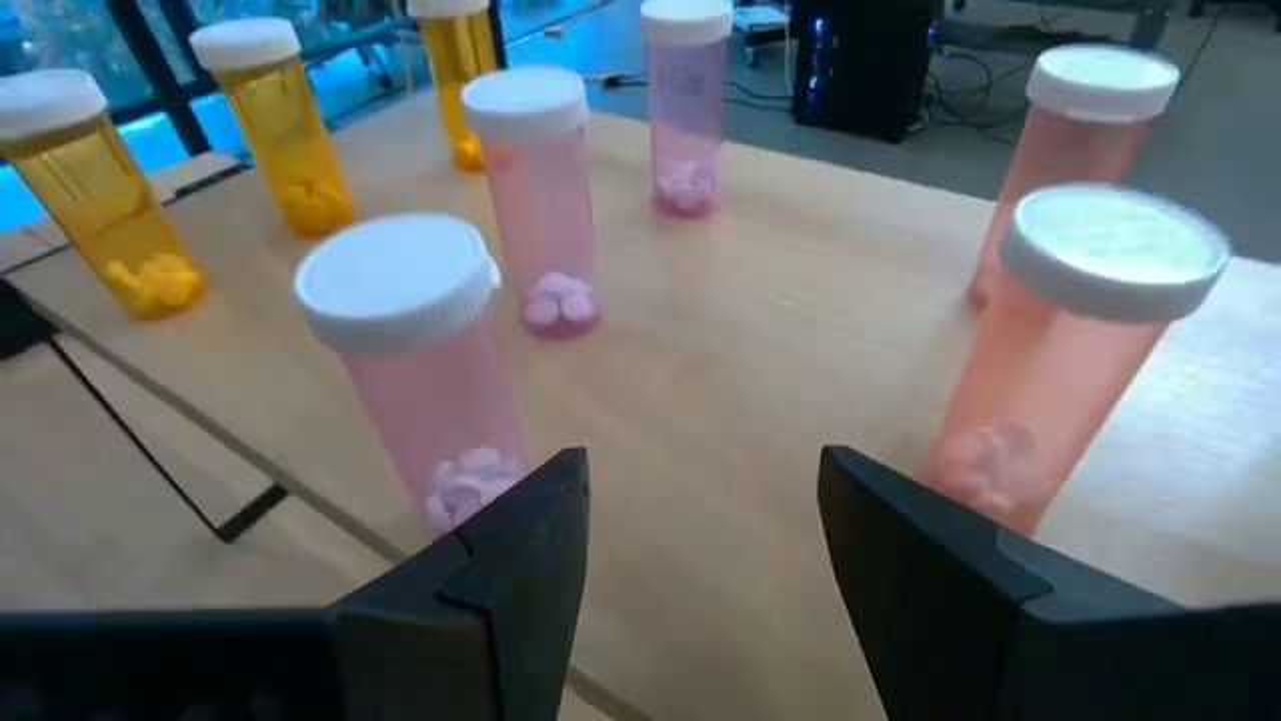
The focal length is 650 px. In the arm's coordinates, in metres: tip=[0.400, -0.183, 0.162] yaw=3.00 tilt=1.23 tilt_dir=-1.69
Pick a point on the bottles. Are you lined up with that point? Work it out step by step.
Bottles: at (417, 361)
Going straight down, the gripper lands at: (717, 549)
Offset right in the image ≈ -0.042 m
Offset up in the image ≈ -0.002 m
Image right, in the arm's axes = (cos(yaw), sin(yaw)) = (cos(3.00), sin(3.00)) = (-0.990, 0.141)
Image up, in the arm's axes = (-sin(yaw), cos(yaw)) = (-0.141, -0.990)
Move = offset right · image right + offset up · image up = -0.042 · (-0.990, 0.141) + (-0.002) · (-0.141, -0.990) = (0.042, -0.004) m
Goal = tip + move = (0.400, -0.183) + (0.042, -0.004) = (0.442, -0.187) m
Length of the move = √(0.042² + (-0.004)²) = 0.042 m
Lined up (within 0.02 m)? 0.042 ≥ 0.02, so no
